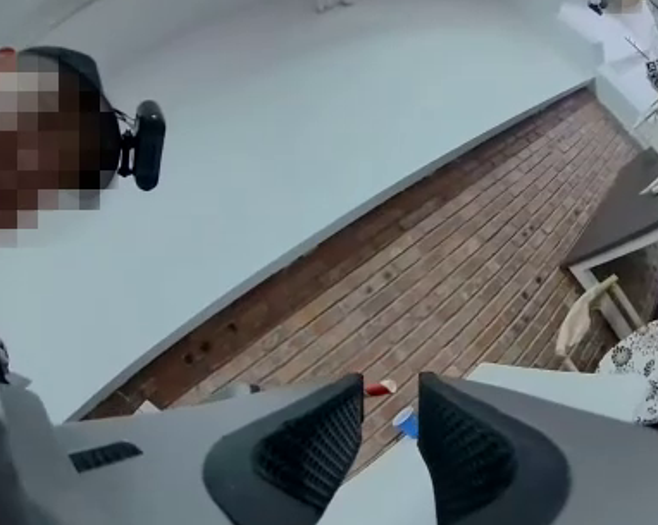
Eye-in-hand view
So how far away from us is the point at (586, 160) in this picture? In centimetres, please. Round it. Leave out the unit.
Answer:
112
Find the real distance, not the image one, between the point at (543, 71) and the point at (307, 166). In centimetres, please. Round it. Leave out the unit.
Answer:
192
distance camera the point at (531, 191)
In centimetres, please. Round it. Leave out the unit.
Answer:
106
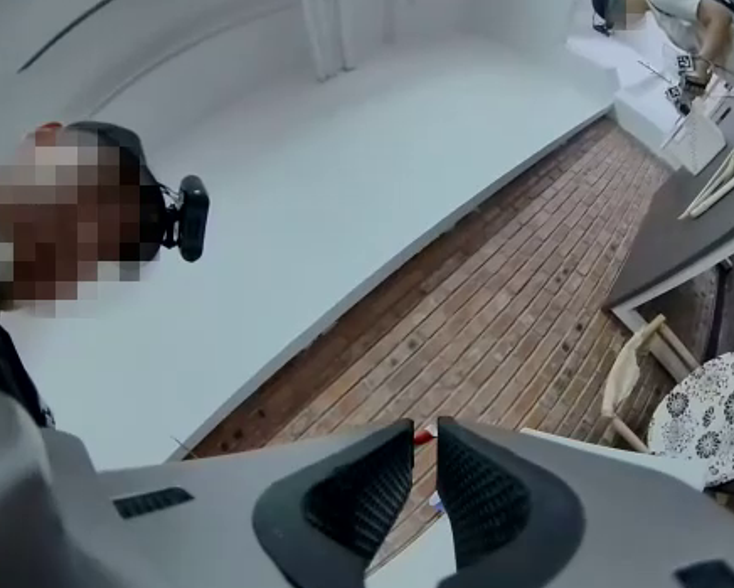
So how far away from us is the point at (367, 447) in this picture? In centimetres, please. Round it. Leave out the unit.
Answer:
8
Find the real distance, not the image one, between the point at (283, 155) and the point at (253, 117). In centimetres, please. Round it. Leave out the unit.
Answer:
60
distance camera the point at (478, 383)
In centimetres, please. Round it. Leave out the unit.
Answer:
81
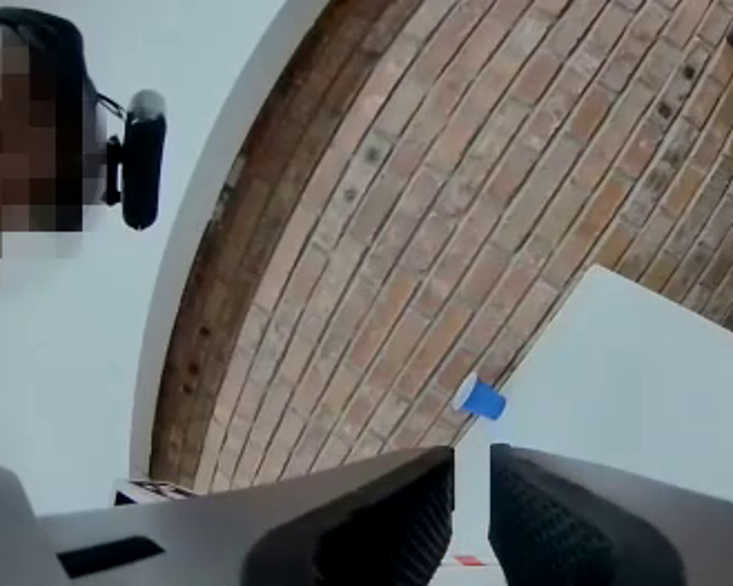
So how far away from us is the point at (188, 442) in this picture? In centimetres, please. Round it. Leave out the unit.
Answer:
104
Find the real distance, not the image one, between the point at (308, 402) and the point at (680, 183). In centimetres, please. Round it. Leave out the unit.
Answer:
99
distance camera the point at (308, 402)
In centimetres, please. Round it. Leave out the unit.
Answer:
84
